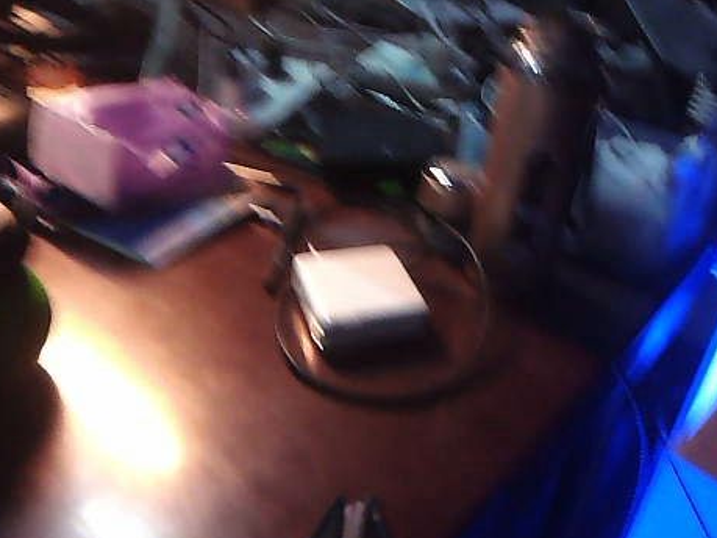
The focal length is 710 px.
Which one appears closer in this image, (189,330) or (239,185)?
(189,330)

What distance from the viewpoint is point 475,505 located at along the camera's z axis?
0.391 m

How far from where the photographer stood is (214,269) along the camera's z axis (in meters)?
0.571

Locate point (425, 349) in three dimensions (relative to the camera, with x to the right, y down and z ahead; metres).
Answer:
(0.047, 0.057, 0.502)

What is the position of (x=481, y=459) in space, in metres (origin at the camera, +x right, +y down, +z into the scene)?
(0.072, 0.111, 0.418)

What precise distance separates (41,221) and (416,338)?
12.88 inches

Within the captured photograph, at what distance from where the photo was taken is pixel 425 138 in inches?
29.58

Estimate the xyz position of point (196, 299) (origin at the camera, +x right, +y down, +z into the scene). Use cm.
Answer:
(-11.8, 2.2, 53.4)

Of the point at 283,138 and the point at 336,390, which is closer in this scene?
the point at 336,390

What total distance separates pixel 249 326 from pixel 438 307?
14.3 cm

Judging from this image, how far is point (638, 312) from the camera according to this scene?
1.842 feet

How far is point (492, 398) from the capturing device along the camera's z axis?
464 mm

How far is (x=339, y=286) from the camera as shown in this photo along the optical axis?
508 millimetres

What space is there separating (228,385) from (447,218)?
241 millimetres

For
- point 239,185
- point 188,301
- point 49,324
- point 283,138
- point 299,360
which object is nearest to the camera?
point 49,324

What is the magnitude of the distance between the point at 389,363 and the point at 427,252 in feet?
0.514

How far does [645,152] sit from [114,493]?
51.1cm

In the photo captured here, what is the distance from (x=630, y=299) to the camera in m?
0.576

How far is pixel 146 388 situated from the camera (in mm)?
450

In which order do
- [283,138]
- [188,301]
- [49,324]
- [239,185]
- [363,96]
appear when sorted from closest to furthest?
[49,324], [188,301], [239,185], [283,138], [363,96]

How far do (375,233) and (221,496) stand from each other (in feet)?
1.016

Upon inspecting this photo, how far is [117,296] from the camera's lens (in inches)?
20.89

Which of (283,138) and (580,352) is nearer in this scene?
(580,352)
